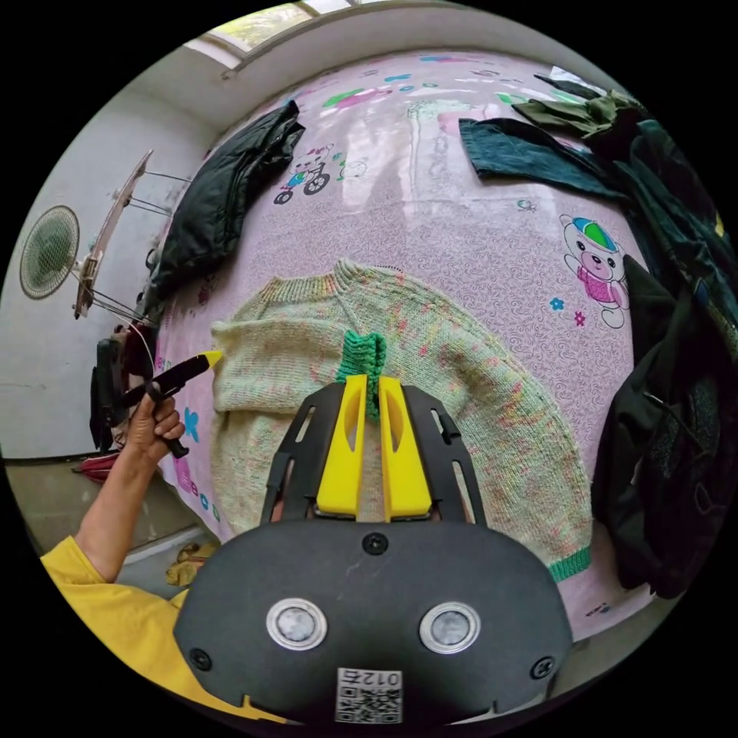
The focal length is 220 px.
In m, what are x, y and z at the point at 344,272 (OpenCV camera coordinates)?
(-0.030, -0.120, 0.234)

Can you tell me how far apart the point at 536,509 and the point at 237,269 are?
57.8 centimetres

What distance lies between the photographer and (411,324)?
0.664 ft

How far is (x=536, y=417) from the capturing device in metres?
0.152

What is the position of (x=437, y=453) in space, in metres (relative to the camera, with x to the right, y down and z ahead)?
(0.025, 0.029, 0.076)

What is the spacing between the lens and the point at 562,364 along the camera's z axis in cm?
16.0

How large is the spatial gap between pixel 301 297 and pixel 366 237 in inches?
4.51

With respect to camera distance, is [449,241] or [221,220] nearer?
[449,241]

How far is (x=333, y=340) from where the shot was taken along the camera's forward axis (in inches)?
8.85

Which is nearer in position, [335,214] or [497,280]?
[497,280]

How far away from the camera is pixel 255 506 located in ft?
0.941

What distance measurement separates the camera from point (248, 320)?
0.905ft

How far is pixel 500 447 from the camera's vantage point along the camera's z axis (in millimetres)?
170

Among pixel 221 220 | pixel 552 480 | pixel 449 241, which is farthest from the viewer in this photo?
pixel 221 220

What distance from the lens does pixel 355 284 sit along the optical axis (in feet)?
0.754

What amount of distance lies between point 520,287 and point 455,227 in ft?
0.332

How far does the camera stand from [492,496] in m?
0.170

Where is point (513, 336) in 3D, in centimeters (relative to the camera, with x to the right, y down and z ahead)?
(13.9, -3.9, 18.2)

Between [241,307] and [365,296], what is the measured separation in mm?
196

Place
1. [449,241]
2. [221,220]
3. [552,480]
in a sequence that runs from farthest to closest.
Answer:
[221,220] > [449,241] > [552,480]

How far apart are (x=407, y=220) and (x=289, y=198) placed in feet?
0.842

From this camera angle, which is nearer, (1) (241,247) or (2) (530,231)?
(2) (530,231)

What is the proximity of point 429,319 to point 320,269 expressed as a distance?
0.548 ft
